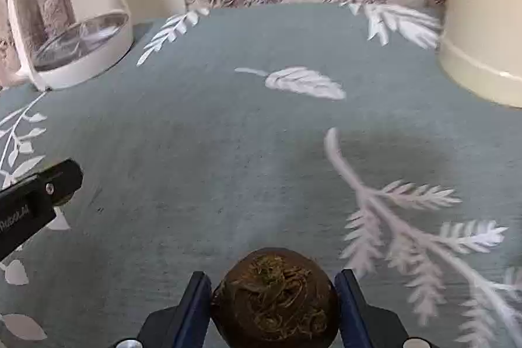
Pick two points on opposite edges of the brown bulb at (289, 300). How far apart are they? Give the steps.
Actual size ≈ 3.9 cm
Endpoints: (227, 344), (327, 274)
Size in pixels = sqrt((327 - 227)^2 + (344 - 274)^2) = 122 px
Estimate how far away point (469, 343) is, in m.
0.136
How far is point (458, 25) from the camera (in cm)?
26.2
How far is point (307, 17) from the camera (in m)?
0.397
